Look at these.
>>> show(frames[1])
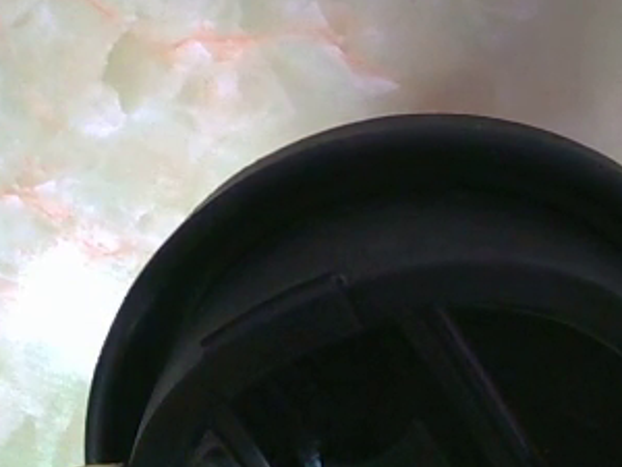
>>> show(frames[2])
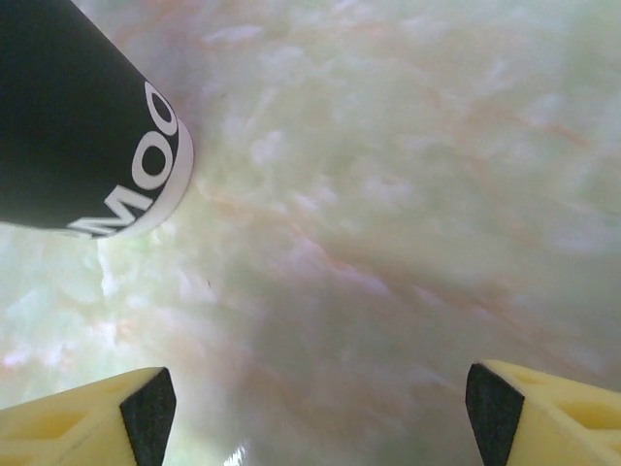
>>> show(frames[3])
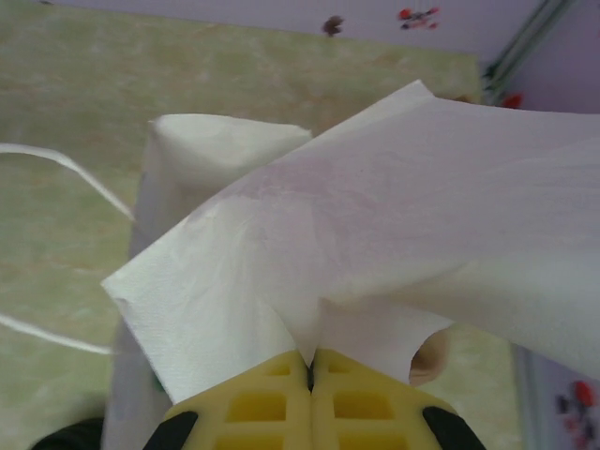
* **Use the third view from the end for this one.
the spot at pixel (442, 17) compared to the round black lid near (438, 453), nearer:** round black lid near (438, 453)
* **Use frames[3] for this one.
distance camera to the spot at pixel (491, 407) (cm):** 45.2
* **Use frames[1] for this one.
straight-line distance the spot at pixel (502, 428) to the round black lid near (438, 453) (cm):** 0.7
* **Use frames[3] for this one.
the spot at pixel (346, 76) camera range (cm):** 60.8
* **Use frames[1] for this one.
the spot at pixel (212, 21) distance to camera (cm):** 20.9
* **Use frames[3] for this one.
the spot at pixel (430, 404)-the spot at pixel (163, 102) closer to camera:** spot at pixel (430, 404)
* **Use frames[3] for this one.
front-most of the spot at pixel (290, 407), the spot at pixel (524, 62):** spot at pixel (290, 407)
